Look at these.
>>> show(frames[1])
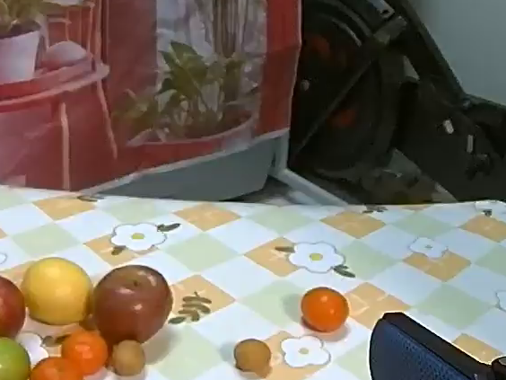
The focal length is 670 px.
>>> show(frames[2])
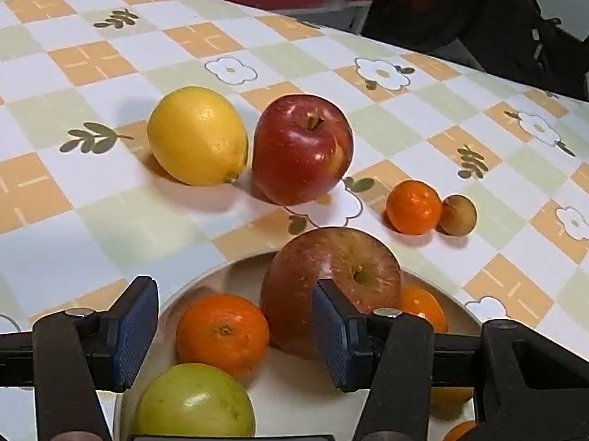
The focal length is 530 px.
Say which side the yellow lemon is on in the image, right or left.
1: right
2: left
2
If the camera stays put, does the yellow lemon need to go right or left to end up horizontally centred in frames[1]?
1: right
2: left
1
